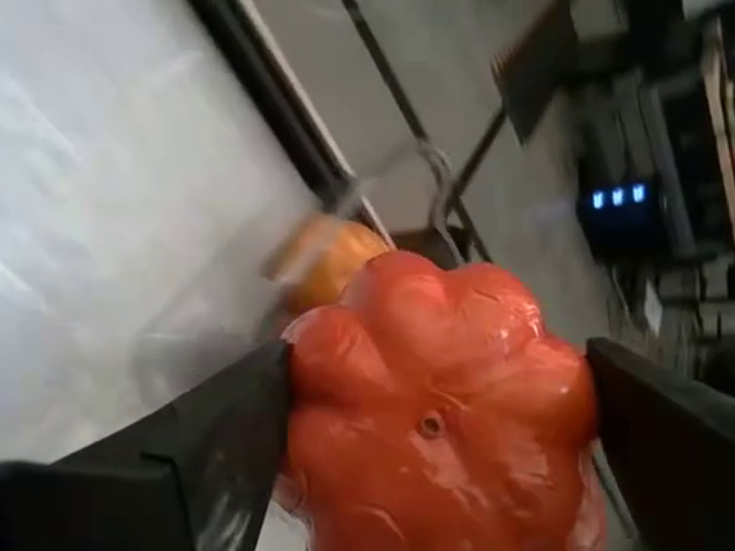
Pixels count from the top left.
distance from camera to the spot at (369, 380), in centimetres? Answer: 9.2 centimetres or so.
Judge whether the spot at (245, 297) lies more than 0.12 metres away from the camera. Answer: yes
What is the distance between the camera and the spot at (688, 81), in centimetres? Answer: Approximately 263.7 centimetres.
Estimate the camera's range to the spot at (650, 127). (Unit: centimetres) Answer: Roughly 283.0 centimetres from the viewpoint.
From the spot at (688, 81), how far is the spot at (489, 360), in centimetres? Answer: About 326.2 centimetres apart.
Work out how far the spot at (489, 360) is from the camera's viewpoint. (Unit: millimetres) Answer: It's 91 millimetres away.
